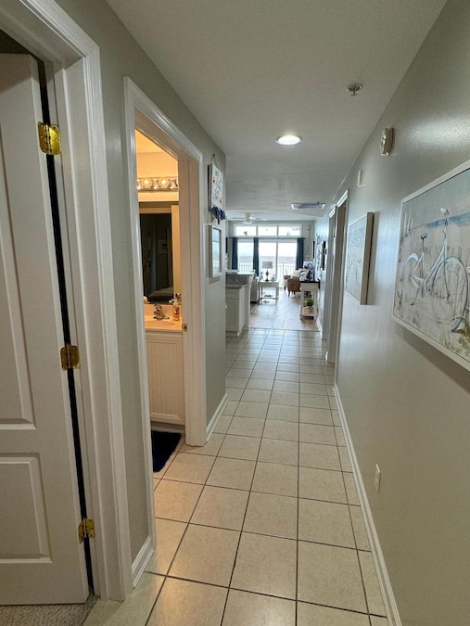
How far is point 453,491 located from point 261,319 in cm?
644

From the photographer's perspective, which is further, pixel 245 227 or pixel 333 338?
pixel 245 227

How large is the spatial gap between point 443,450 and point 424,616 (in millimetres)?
584

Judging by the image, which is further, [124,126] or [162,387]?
[162,387]

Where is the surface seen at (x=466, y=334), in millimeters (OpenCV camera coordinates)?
(614, 56, 810)

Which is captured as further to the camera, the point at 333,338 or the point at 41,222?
the point at 333,338

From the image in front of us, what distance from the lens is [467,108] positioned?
3.00ft

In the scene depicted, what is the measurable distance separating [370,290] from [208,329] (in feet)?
4.05

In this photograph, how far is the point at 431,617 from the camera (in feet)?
3.19

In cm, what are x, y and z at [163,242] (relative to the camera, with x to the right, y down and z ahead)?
(-63, -64, 288)

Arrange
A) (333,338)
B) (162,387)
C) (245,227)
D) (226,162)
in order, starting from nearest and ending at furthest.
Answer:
1. (162,387)
2. (226,162)
3. (333,338)
4. (245,227)

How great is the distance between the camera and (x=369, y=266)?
207 centimetres

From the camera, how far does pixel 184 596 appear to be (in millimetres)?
1424

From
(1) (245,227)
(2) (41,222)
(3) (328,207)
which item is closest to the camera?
(2) (41,222)

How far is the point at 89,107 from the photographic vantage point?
106 cm

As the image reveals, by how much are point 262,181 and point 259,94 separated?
250 centimetres

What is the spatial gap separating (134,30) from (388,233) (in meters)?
1.47

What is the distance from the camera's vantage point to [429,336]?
40.3 inches

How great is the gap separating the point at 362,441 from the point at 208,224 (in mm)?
1860

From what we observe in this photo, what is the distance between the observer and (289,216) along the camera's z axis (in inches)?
381

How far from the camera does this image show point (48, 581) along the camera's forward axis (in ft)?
4.54

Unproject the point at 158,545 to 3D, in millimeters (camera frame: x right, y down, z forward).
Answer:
(-397, 1233, 1691)

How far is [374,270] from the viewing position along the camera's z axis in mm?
1957
